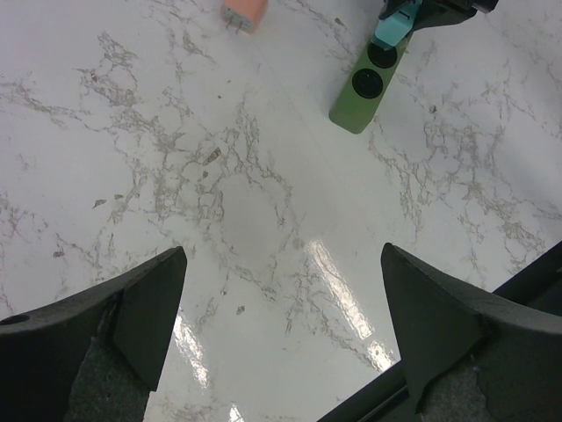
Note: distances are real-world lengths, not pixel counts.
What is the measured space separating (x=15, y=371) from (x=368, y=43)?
17.16 inches

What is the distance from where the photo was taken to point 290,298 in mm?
370

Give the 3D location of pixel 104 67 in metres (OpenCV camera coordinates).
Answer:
(-0.201, -0.160, 0.377)

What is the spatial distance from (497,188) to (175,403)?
17.55 inches

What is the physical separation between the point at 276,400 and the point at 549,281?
364 millimetres

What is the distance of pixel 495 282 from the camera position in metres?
0.412

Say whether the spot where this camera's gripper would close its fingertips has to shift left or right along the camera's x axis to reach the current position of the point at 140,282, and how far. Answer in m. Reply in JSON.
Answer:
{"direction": "left", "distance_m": 0.042}

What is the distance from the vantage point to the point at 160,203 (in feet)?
1.192

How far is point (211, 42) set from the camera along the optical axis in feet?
1.318

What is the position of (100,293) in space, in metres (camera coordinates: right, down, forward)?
(-0.051, 0.022, 0.094)

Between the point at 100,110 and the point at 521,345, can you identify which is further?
the point at 100,110

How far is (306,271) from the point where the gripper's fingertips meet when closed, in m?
0.234

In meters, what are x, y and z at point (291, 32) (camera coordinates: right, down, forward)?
(0.007, -0.221, 0.421)

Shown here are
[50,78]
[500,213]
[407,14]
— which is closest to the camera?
[407,14]

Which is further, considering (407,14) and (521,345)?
(407,14)

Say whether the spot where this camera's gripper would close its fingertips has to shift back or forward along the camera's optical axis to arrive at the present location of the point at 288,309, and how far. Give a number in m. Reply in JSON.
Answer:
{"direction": "forward", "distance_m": 0.218}

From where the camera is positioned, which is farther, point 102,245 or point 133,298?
point 102,245

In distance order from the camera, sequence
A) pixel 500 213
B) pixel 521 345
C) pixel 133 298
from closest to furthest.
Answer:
pixel 521 345 < pixel 133 298 < pixel 500 213

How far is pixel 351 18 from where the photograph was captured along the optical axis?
0.438 meters

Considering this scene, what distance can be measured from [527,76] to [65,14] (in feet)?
1.920

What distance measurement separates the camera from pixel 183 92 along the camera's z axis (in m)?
0.387

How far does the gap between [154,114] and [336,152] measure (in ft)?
0.685

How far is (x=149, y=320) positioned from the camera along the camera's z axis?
11.1 cm

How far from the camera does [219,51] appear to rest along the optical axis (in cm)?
40.1

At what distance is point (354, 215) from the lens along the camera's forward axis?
39.6 cm

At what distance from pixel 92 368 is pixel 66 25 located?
43.4cm

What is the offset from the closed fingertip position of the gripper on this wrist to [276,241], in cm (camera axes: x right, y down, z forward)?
(-0.9, 1.3, 22.7)
